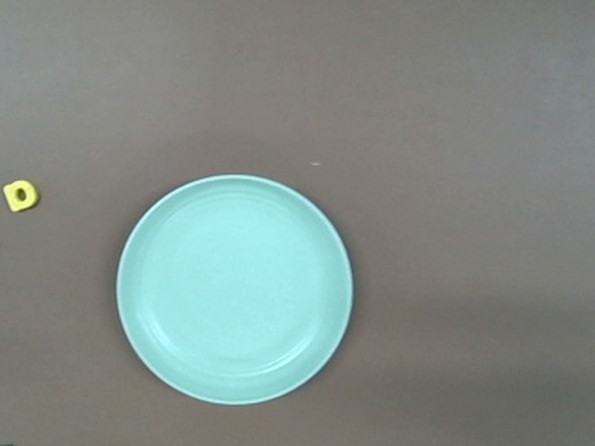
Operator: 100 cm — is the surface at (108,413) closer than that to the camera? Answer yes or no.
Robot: yes
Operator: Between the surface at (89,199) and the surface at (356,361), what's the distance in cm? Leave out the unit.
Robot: 27.6
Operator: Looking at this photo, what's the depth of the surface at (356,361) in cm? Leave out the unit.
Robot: 55.2
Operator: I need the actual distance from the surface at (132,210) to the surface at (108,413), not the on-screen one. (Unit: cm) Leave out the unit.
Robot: 19.0
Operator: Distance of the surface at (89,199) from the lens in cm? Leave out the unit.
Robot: 52.6
